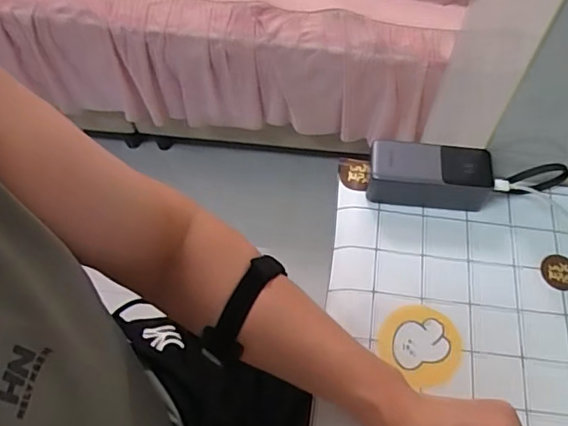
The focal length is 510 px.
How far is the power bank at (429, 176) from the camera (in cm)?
55.5
